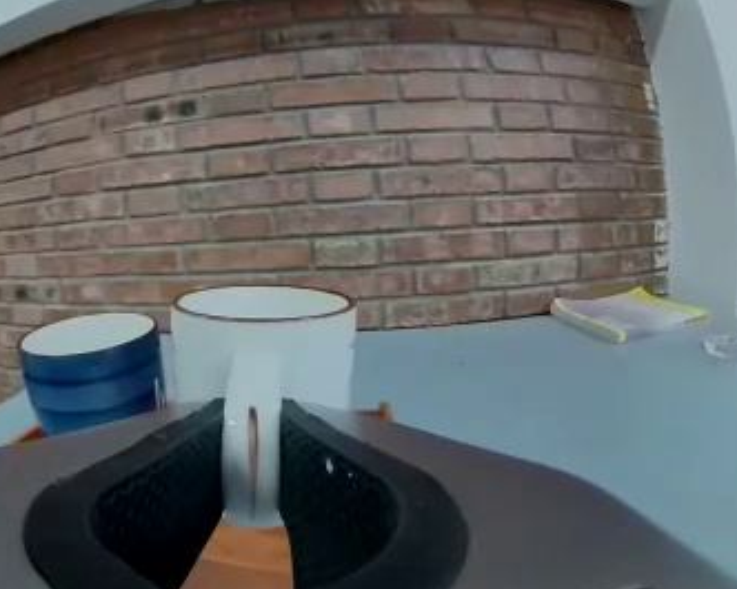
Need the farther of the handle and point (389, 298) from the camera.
point (389, 298)
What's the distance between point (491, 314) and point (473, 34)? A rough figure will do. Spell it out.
fifty-two centimetres
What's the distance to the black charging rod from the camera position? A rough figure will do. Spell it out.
not in view
